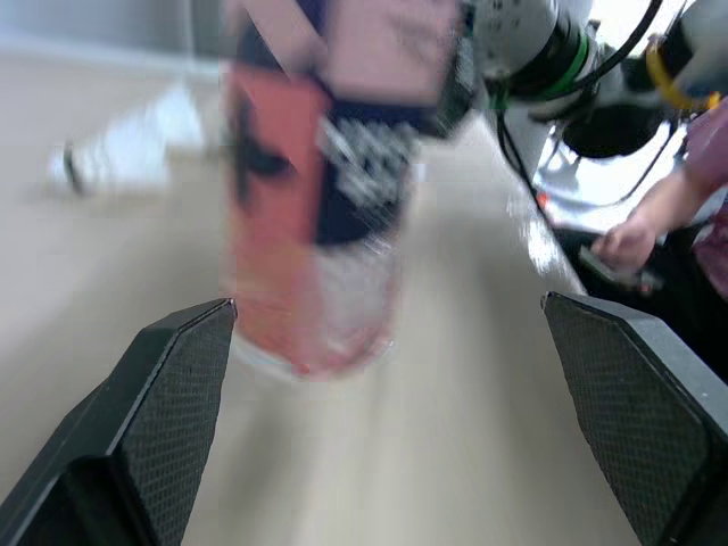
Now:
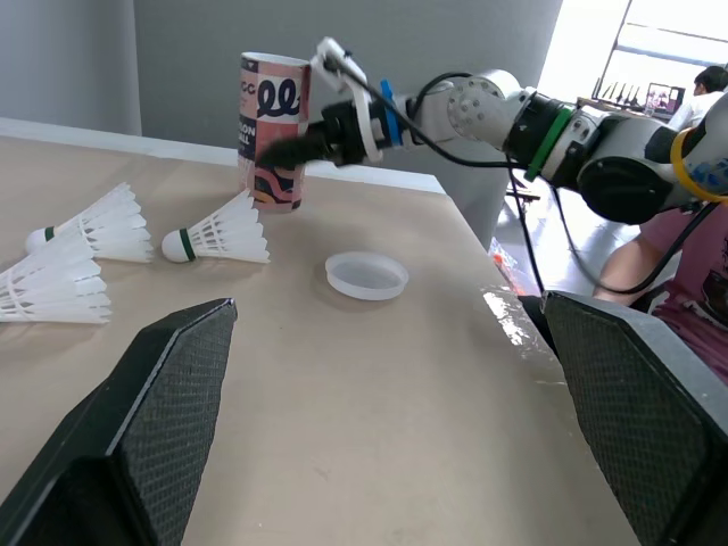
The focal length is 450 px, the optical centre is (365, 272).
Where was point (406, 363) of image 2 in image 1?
[427, 250]
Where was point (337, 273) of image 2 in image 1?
hidden
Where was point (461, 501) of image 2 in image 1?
[461, 343]
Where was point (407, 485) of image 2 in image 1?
[417, 329]
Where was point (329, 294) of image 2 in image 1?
hidden
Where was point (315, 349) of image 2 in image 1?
hidden
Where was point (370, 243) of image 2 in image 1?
hidden
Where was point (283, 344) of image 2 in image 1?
hidden
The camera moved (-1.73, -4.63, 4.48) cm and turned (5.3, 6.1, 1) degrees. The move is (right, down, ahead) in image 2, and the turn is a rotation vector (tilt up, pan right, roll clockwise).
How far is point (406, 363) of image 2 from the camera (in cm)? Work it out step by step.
Same point in image 1: (427, 250)
Lens distortion: small
Without the rotation = (427, 250) rotated by (-5.3, -6.1, -1) degrees = (379, 291)
Parallax in y = 291 - 363 = -72 px
Pixels from centre = 291 - 272 = 19 px
Depth = (focal length * move down - pixels from centre * move ahead) / parallax = (450 * (-4.63) - 19 * 4.48) / (-72) = (-2083.5 - 85.12) / (-72) = -2168.62 / (-72) = 30.1 cm
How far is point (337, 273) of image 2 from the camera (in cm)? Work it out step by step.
Same point in image 1: hidden, so can't triangulate
Estimated depth ~ 38.3 cm
